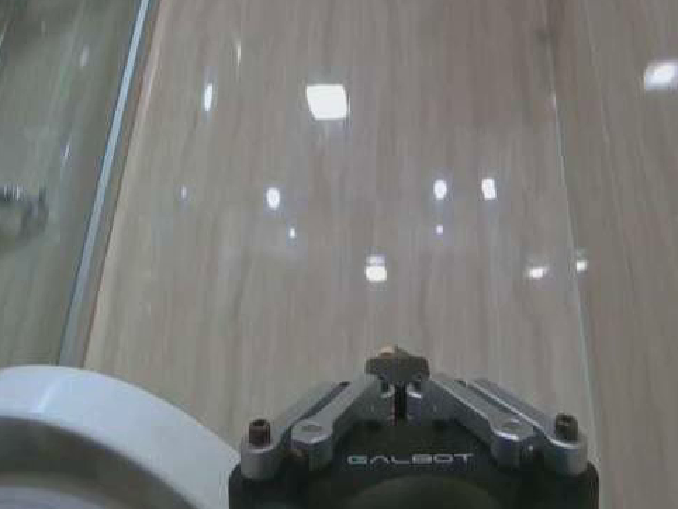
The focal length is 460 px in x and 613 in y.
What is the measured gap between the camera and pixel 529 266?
2.904 feet

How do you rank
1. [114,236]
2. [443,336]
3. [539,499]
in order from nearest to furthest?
[539,499] < [443,336] < [114,236]

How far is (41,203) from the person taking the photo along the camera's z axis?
1.039 meters

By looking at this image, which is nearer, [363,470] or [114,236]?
[363,470]

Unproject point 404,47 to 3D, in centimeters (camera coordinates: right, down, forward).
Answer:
(16.1, -38.0, 109.0)

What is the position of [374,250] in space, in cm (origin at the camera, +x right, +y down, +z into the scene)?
(7.8, -0.7, 96.2)

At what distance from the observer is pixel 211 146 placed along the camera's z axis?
112.7 cm

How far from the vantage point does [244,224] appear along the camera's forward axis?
1051mm

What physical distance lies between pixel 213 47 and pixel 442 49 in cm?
59.8

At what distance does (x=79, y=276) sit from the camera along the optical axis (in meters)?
1.044

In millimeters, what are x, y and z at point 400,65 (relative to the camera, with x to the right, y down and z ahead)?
(149, -341, 1077)

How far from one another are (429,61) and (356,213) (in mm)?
336

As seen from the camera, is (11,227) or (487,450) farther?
(11,227)

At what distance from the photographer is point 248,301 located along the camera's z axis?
3.263 feet

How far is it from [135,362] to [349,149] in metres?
0.576

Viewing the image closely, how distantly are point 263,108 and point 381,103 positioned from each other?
28.9 centimetres

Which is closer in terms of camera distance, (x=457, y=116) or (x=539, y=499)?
(x=539, y=499)

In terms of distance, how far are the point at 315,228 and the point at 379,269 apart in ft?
0.523

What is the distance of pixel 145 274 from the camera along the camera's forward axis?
1.072 metres

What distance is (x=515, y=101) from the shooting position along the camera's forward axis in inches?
39.16

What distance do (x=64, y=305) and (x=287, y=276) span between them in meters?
0.473

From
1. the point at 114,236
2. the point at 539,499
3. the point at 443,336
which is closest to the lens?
the point at 539,499

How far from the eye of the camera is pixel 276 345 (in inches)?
37.56
